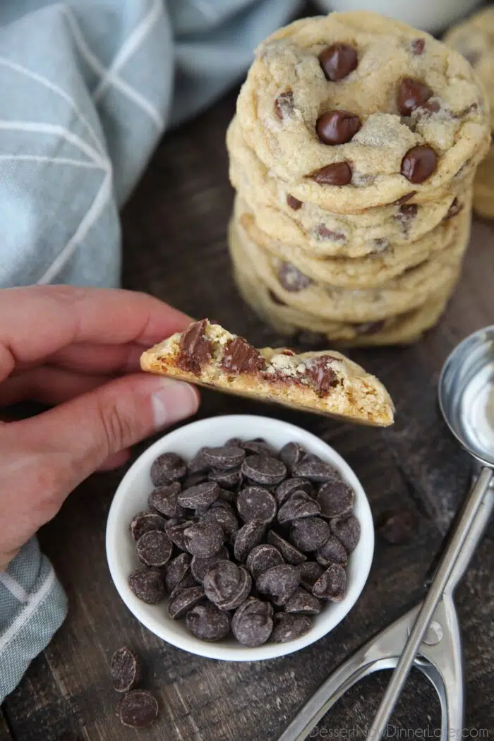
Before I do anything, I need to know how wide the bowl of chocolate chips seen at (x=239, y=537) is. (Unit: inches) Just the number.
3

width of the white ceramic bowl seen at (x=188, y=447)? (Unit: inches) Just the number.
4

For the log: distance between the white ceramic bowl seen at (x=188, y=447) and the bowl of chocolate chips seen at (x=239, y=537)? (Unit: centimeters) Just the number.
5

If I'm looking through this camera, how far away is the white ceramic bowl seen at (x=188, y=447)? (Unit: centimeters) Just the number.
38

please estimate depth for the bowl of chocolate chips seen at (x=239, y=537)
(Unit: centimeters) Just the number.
35

